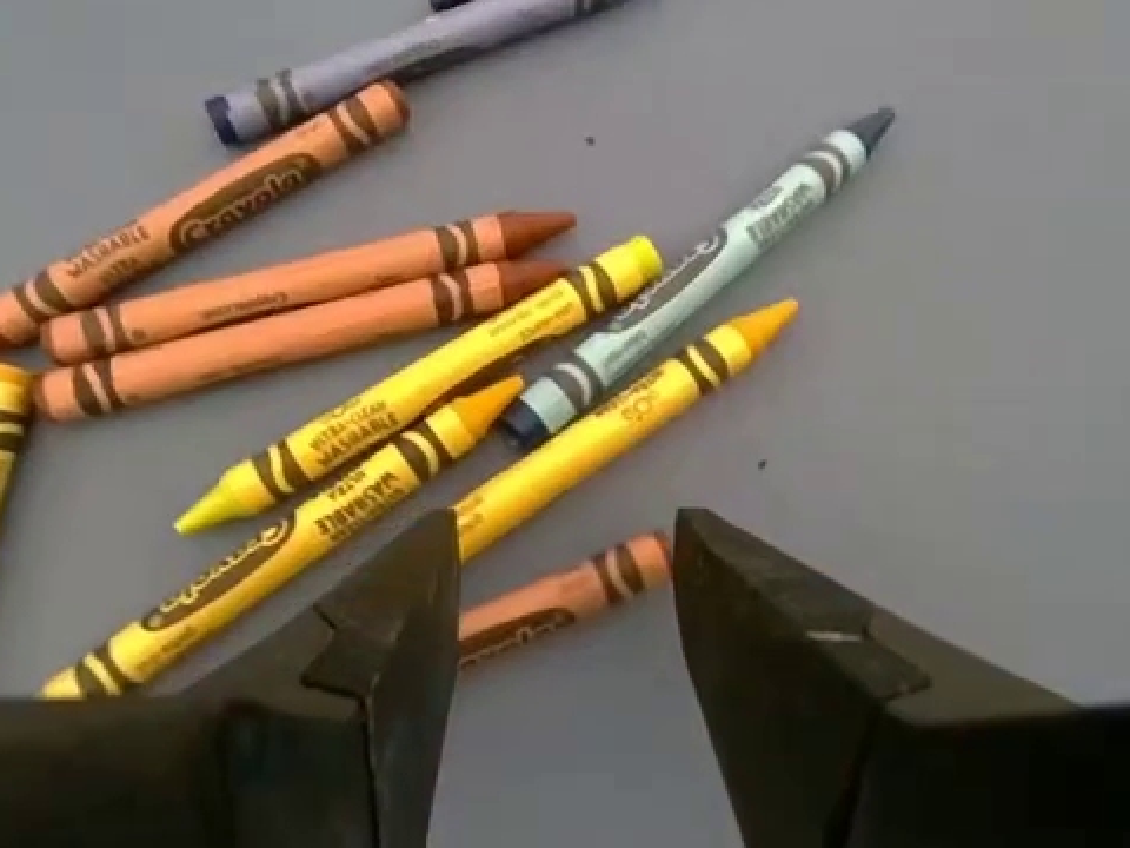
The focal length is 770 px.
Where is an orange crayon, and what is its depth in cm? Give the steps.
Position in the image: (137, 321)
Edge pixels: (43, 345), (572, 218)
Span in pixels = √((572 - 43)² + (345 - 218)²) = 544 px
Physical span ≈ 9.2 cm
Depth = focal length × physical span / span in pixels = 770 × 9.2 / 544 = 13.0 cm
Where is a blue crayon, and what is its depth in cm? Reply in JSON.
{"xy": [457, 34], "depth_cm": 14.0}
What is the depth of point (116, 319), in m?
0.127
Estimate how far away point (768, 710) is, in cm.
7.9
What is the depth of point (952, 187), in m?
0.141
